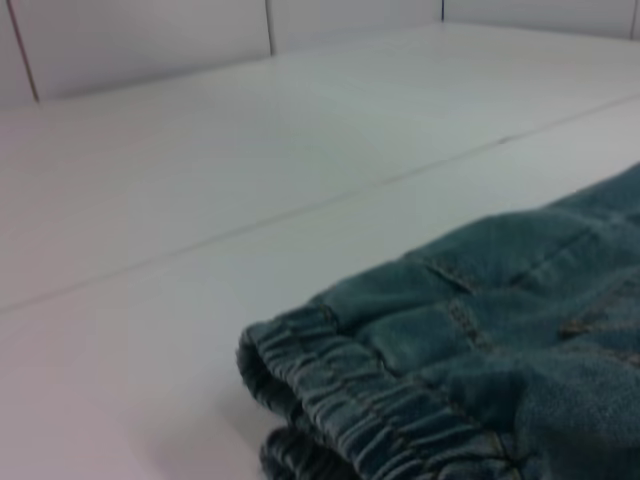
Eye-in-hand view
Which one is more distant from the lens: the spot at pixel (530, 228) or the spot at pixel (579, 136)?
spot at pixel (579, 136)

Find which of the spot at pixel (466, 246) and the spot at pixel (282, 205) lies farther from the camera.
spot at pixel (282, 205)

Judging from the image, how far is the spot at pixel (282, 205) from the spot at pixel (567, 168), in cm? A rough figure will do. Number only.
24

Find the depth of the spot at pixel (64, 366). Give it in cm. A rough figure will do. Number only.
32

Can you see whether the spot at pixel (39, 59) or the spot at pixel (567, 168) is farther from the camera?
spot at pixel (39, 59)

